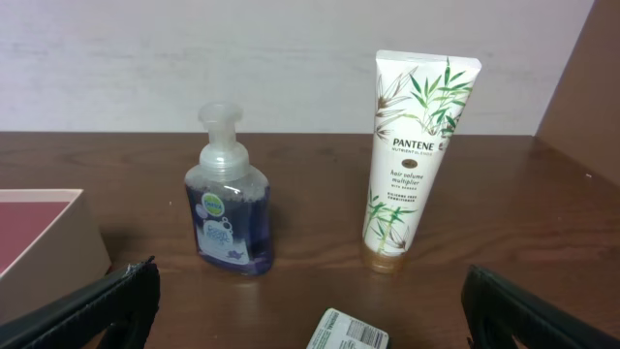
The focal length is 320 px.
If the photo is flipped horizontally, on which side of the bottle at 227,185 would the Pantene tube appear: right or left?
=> left
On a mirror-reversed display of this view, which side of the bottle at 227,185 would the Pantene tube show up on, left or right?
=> left
